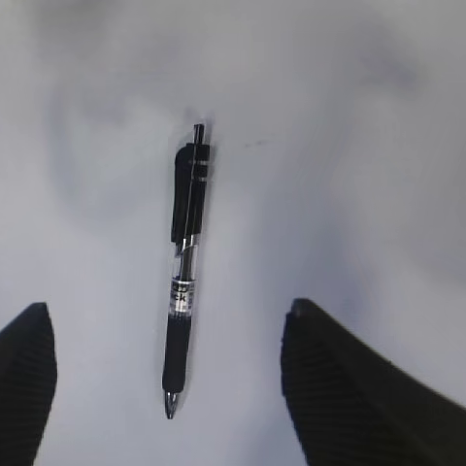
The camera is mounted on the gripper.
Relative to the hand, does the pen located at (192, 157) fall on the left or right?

The answer is right.

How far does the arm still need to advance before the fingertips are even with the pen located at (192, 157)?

Approx. 11.2 centimeters.

